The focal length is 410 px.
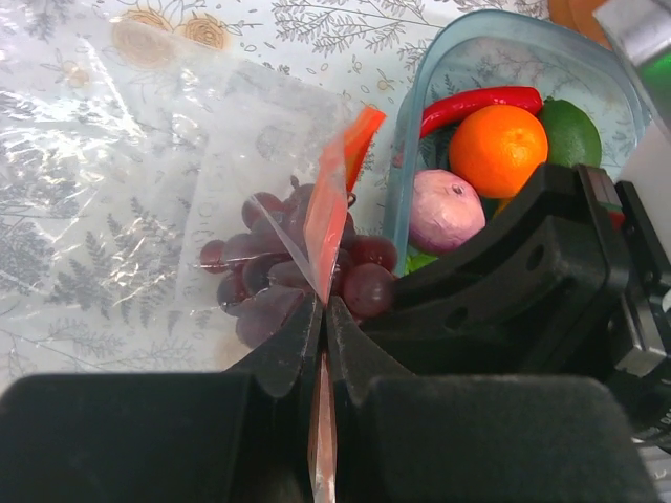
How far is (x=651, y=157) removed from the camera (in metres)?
0.12

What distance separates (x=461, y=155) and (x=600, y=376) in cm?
25.6

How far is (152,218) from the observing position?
0.29 meters

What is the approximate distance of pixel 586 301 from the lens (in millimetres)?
101

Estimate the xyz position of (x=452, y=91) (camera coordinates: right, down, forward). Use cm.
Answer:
(11.5, -15.0, 37.4)

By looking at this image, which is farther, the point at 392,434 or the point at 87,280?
the point at 87,280

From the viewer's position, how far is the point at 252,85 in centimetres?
31.0

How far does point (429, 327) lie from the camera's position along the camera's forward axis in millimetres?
136

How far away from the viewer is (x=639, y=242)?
0.360 ft

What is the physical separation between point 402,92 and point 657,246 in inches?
11.32

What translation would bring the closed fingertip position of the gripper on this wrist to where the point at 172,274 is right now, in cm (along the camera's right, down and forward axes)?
(-11.2, -0.4, 15.0)

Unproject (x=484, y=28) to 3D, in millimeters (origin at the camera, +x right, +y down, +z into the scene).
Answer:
(112, -161, 289)

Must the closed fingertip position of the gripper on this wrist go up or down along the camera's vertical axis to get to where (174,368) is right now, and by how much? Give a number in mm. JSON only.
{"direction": "down", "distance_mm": 66}

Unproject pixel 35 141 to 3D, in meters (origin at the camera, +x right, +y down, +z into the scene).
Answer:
(-0.189, -0.073, 0.263)

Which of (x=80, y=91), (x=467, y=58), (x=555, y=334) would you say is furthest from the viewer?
(x=467, y=58)

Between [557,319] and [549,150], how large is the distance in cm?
29.7

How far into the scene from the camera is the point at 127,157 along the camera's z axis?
28.3cm

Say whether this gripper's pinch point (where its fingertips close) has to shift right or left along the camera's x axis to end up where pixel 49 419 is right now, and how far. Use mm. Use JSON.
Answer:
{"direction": "left", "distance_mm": 19}

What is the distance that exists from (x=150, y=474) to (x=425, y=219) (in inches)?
11.37

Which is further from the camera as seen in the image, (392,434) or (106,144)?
(106,144)

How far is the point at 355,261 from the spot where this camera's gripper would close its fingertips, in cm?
2.8

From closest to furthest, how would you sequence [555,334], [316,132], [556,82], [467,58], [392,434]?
[392,434]
[555,334]
[316,132]
[467,58]
[556,82]

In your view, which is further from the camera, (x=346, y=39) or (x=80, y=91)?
(x=346, y=39)

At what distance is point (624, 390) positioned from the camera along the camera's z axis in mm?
104

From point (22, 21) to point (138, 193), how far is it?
0.405 feet

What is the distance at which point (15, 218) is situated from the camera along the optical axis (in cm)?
26.2

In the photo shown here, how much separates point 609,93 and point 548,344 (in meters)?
0.47
